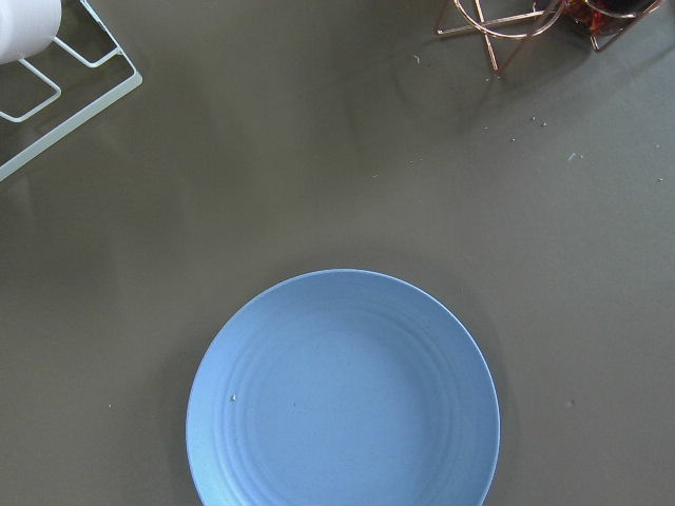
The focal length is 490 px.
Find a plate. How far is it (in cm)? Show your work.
Pixel: (344, 391)
Endpoints: (192, 387), (495, 387)
Size in the image = 495 − 192 = 303 px
Real size ≈ 21.9 cm
Depth = focal length × real size / size in the image = 490 × 21.9 / 303 = 35.4 cm
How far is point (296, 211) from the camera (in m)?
0.393
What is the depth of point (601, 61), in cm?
41.2
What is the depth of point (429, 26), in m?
0.411
